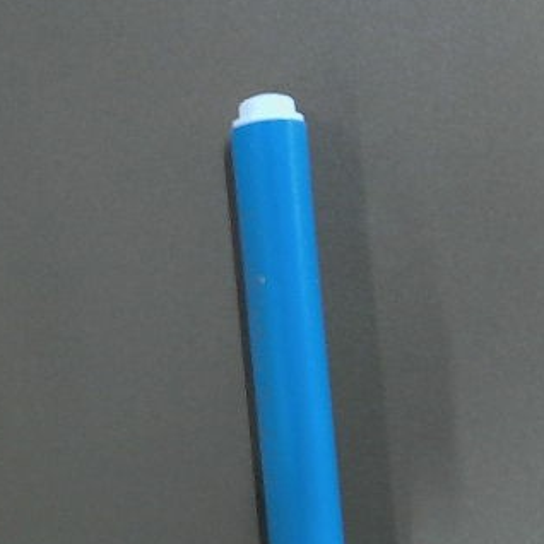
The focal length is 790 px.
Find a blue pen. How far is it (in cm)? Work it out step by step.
Pixel: (269, 149)
Opposite edges: (254, 374), (327, 367)
Size in the image = sqrt((327 - 254)**2 + (374 - 367)**2) = 73 px
True size ~ 1.5 cm
Depth = focal length * true size / size in the image = 790 * 1.5 / 73 = 16.2 cm
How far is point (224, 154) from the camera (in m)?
0.173
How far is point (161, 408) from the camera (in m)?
0.172
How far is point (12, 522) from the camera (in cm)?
17.1
